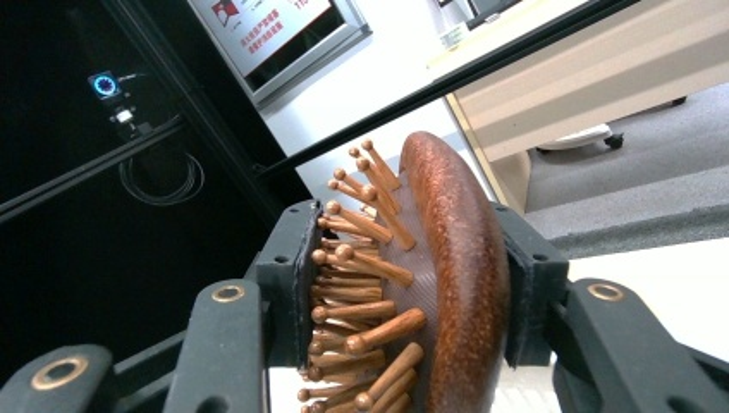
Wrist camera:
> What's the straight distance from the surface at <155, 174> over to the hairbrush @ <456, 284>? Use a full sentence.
The hairbrush @ <456, 284> lies at a distance from the surface at <155, 174> of about 144.0 cm.
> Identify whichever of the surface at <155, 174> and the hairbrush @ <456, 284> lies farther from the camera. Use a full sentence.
In this photo, of the surface at <155, 174> and the hairbrush @ <456, 284>, the more distant one is the surface at <155, 174>.
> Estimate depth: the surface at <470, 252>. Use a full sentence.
The camera sees the surface at <470, 252> at a depth of 7.2 cm.
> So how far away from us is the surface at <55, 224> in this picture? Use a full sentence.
The estimated depth of the surface at <55, 224> from the camera is 106.1 cm.
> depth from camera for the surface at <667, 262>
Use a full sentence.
The z-distance from the camera to the surface at <667, 262> is 29.3 cm.
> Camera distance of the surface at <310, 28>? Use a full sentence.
The distance from the camera to the surface at <310, 28> is 128.5 cm.
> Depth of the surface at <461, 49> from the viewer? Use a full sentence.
The distance from the camera to the surface at <461, 49> is 113.2 cm.
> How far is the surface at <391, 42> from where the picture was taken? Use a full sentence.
From where the picture was taken, the surface at <391, 42> is about 121.2 cm away.
